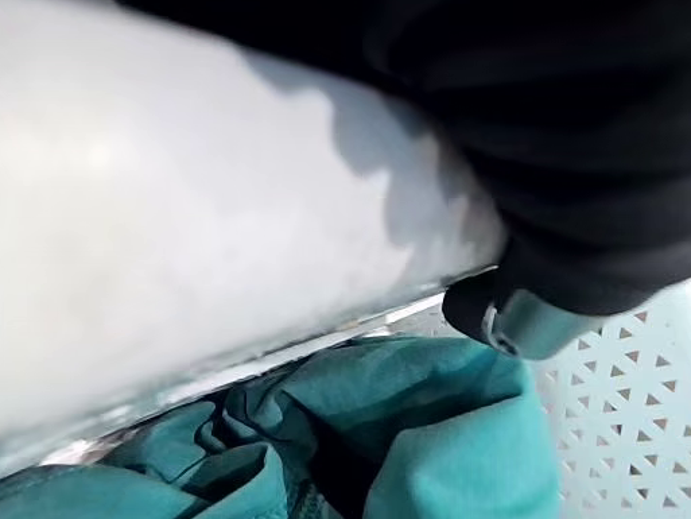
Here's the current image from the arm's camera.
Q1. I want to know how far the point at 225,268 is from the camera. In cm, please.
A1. The z-distance from the camera to the point at 225,268 is 5 centimeters.

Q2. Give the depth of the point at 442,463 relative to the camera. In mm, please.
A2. The distance from the camera to the point at 442,463 is 92 millimeters.

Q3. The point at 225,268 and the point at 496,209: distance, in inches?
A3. A string stretched from the point at 225,268 to the point at 496,209 would measure 2 inches.

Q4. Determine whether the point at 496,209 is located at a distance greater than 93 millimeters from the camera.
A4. Nope.

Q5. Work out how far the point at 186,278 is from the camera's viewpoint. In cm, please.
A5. The distance from the camera to the point at 186,278 is 5 centimeters.

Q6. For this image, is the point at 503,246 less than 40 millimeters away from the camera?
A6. Nope.

